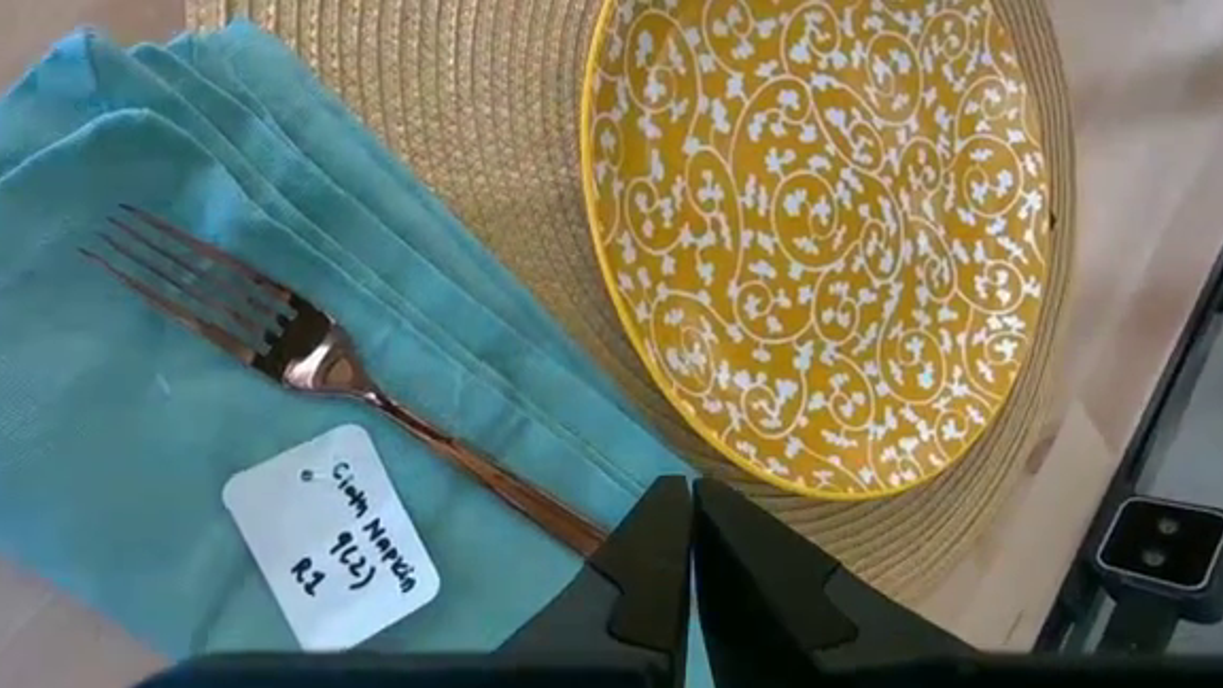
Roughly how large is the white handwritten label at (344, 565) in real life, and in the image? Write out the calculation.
True size ≈ 5.2 cm
Edges: (287, 450), (378, 632)
Apparent size = sqrt((378 - 287)^2 + (632 - 450)^2) = 203 px
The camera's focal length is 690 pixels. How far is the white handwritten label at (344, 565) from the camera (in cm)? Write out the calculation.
Distance from the camera = focal length * true size / apparent size = 690 * 5.2 / 203 = 17.7 cm
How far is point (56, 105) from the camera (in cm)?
14.4
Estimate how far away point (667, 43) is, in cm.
21.5
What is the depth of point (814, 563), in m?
0.074
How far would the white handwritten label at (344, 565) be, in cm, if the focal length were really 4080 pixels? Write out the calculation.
Distance from the camera = focal length * true size / apparent size = 4080 * 5.2 / 203 = 104.5 cm
